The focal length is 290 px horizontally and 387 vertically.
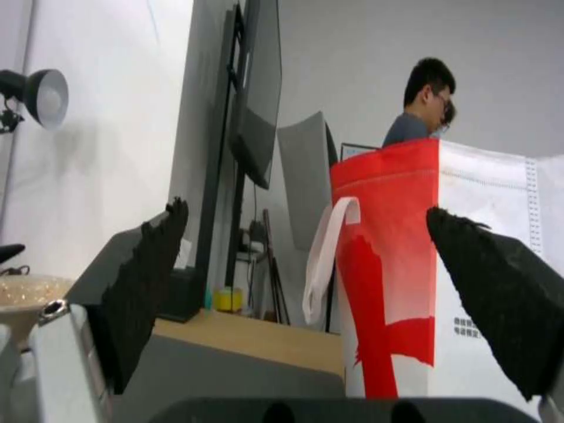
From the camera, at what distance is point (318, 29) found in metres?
3.125

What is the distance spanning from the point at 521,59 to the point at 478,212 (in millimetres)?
3636

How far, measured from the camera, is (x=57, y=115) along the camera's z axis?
0.830 m

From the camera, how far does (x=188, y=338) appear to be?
0.603 m

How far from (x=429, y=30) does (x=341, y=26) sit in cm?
91.6

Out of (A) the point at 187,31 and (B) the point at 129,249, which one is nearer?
(B) the point at 129,249

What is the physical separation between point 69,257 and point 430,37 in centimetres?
338.9

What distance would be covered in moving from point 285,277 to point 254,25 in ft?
7.976

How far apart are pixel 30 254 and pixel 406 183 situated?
115.8cm

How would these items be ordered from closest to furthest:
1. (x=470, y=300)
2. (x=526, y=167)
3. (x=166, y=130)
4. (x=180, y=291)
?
(x=470, y=300) → (x=526, y=167) → (x=180, y=291) → (x=166, y=130)

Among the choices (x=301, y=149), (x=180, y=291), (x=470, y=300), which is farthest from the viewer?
(x=301, y=149)

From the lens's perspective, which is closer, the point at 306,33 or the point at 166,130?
the point at 166,130

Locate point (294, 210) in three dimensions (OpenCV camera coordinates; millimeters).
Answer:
(95, -13, 2172)

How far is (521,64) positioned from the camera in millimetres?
2830

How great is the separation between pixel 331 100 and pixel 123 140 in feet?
8.197

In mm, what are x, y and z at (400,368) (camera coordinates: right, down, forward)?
(101, 99, 241)

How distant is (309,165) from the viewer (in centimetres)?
186.1

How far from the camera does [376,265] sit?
257 millimetres

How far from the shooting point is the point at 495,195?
22.2cm

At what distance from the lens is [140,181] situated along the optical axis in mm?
900

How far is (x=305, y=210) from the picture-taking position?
80.91 inches

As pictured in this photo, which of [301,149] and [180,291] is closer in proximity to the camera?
[180,291]

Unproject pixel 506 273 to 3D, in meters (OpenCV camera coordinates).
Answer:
(0.066, 0.013, 0.083)
